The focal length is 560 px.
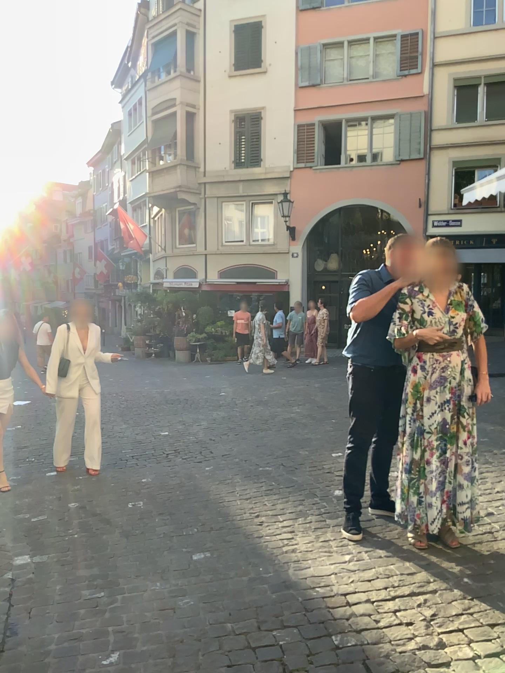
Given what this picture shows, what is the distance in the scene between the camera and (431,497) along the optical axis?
10.5 ft

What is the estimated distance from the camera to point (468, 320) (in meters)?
3.21

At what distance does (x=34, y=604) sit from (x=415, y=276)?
2.66 meters

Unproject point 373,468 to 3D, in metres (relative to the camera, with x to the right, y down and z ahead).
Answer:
(0.81, 0.92, 3.69)

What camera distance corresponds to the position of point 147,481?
15.4 feet

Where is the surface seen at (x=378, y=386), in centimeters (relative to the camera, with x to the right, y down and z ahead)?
(79, 36, 347)

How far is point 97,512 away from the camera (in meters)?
3.98

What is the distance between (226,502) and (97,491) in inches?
44.1

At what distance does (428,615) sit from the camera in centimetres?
249

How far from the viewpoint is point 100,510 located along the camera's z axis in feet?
13.2

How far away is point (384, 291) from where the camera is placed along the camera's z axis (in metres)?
3.26

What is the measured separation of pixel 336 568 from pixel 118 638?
3.90ft

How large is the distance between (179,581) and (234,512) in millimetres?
1005

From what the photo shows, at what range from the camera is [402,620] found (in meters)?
2.46

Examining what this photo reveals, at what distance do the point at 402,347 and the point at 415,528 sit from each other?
1.05 metres

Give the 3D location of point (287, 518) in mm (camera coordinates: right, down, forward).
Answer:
(236, 1262, 3734)

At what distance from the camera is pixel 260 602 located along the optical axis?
2.66 m
